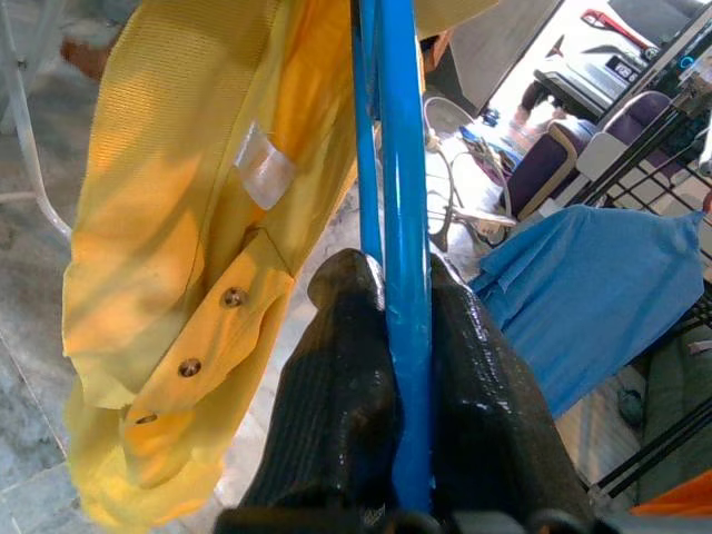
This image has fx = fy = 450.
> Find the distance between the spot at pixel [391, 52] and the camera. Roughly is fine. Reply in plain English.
Roughly 72 millimeters from the viewpoint.
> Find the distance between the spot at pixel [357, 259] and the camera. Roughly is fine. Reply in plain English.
Roughly 91 millimeters from the viewpoint.
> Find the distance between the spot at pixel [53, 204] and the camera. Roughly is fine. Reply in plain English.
Roughly 1053 millimeters from the viewpoint.
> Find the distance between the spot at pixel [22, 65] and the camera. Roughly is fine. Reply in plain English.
Roughly 852 millimeters from the viewpoint.
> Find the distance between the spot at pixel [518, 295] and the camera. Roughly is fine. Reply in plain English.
Roughly 684 millimeters from the viewpoint.
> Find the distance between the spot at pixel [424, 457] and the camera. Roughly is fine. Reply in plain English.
Roughly 65 millimeters from the viewpoint.
